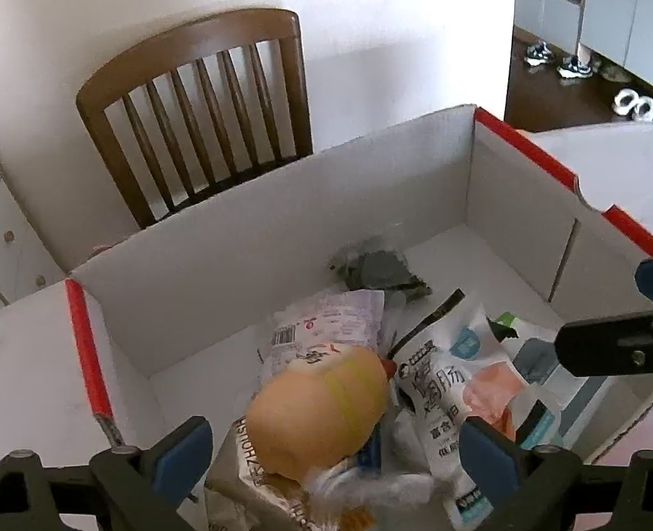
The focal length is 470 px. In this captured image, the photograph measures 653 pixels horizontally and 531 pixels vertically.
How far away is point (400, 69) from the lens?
107.4 centimetres

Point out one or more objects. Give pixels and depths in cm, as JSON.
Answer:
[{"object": "yellow plush toy", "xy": [315, 407], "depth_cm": 18.0}, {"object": "heaped snack packets", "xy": [440, 388], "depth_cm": 22.1}, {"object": "wooden chair", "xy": [197, 107], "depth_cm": 91.3}]

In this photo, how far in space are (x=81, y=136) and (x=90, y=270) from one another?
814 mm

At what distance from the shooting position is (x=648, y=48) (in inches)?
66.61

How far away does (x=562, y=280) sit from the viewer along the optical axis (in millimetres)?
285

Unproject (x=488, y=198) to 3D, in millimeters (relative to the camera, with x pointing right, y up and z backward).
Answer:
(118, 51, -328)

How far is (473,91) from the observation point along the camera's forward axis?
119.4cm

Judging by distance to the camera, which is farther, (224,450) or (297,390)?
(224,450)

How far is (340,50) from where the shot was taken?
3.242 ft

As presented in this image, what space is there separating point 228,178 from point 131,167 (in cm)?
22.4

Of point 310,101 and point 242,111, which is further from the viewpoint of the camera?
point 310,101

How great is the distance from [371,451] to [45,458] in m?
0.23

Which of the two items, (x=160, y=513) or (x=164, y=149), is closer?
(x=160, y=513)

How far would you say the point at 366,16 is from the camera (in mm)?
950

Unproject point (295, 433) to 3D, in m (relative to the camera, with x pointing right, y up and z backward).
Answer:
(-0.012, -0.066, -0.176)

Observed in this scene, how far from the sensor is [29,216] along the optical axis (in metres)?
0.94

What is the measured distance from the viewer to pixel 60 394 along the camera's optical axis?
0.993 ft

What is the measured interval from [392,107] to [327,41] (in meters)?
0.26
